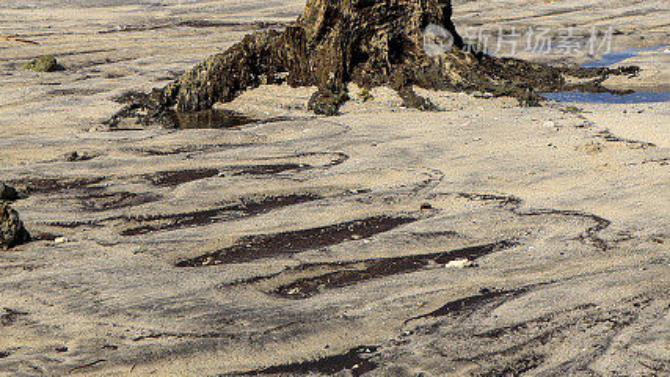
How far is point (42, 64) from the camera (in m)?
8.62
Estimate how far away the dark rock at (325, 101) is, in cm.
730.5
